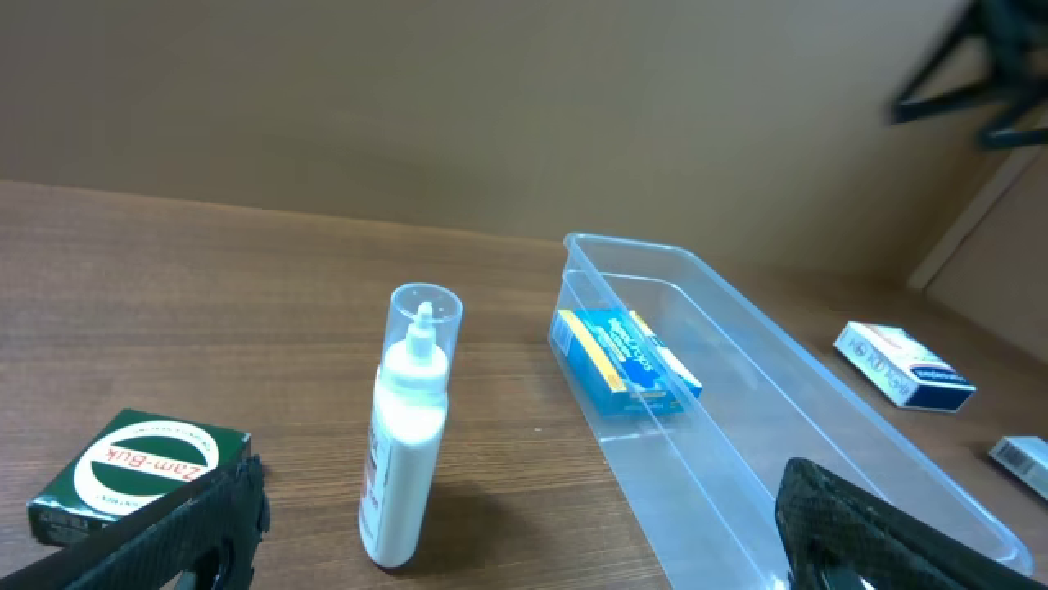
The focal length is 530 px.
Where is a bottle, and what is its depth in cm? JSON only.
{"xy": [410, 410], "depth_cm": 21.4}
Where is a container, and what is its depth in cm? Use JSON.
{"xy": [696, 459], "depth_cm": 27.2}
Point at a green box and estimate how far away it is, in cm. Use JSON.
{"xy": [151, 451], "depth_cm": 25.3}
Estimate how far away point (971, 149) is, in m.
0.818
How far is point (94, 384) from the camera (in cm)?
31.1
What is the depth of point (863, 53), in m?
0.665
